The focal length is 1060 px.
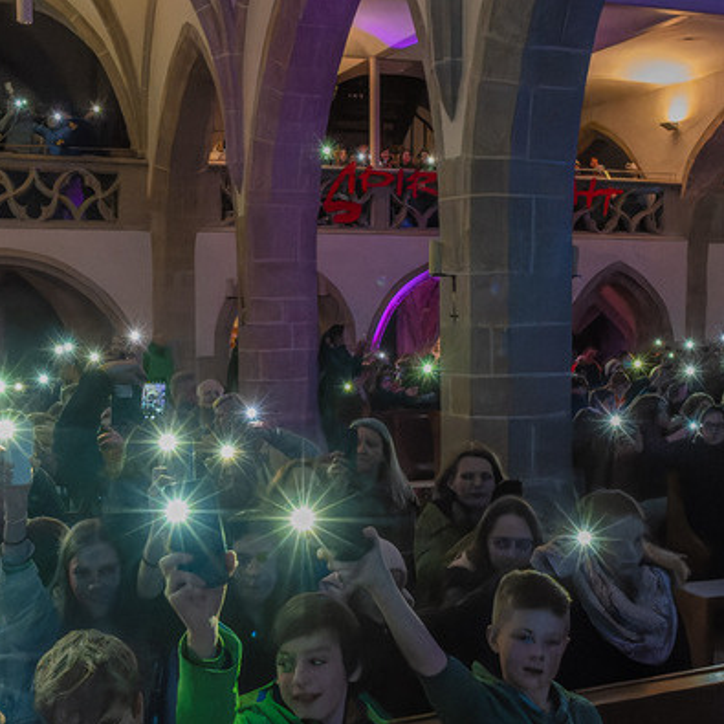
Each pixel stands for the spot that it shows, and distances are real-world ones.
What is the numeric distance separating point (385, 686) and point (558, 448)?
3.13m

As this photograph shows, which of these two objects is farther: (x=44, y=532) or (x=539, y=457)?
(x=539, y=457)

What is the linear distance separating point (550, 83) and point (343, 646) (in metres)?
4.14

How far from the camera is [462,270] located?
18.7 ft

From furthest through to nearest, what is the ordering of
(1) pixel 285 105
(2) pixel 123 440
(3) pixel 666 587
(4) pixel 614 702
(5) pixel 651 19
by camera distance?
(5) pixel 651 19 → (1) pixel 285 105 → (2) pixel 123 440 → (3) pixel 666 587 → (4) pixel 614 702

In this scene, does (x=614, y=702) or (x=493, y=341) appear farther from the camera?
(x=493, y=341)

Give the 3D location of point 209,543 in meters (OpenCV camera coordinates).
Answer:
(-0.29, 0.35, 2.04)

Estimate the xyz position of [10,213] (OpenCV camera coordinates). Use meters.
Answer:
(-4.32, -1.82, 13.09)

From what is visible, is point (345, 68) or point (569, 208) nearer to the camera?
point (569, 208)

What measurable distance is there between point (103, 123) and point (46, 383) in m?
8.18

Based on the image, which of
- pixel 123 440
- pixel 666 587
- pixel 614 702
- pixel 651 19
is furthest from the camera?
pixel 651 19

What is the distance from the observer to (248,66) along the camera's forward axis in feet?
32.0

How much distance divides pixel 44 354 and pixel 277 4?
30.0 feet

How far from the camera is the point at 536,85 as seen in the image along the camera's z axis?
5.65 meters

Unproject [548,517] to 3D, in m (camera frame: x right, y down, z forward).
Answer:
(1.03, 0.86, 5.84)

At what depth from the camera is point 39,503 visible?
4.33m

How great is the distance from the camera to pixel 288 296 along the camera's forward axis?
32.0 ft

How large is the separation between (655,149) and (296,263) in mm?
9058

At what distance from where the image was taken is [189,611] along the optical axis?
6.43 ft

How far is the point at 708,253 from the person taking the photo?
1573 cm

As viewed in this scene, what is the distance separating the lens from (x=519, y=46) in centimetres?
557

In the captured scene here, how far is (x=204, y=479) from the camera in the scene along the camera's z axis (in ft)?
11.7

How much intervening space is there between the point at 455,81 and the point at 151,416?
3056mm
